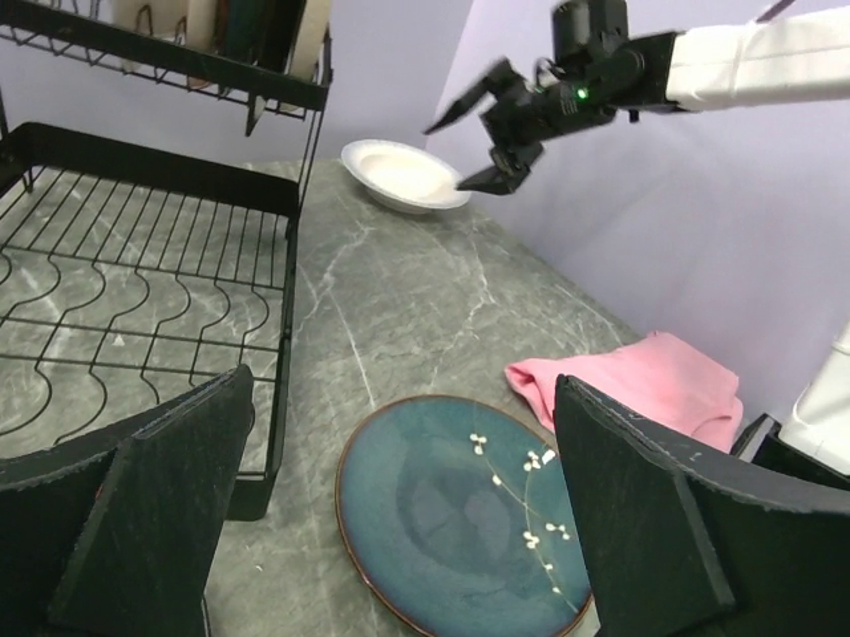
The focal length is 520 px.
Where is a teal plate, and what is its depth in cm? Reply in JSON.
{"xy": [456, 511], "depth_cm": 41.6}
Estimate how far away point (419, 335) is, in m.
0.583
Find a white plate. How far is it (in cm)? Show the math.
Pixel: (403, 175)
Edges: (344, 147), (460, 205)
Size in pixels = sqrt((460 - 344)^2 + (205 - 147)^2) = 130 px
Actual size: about 20.0 cm
Distance = focal length * actual size / size in pixels = 520 * 20.0 / 130 = 80.0 cm
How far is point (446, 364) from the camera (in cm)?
56.1
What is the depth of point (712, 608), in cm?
7.0
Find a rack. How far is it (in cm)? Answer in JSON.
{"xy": [149, 258], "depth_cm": 53.4}
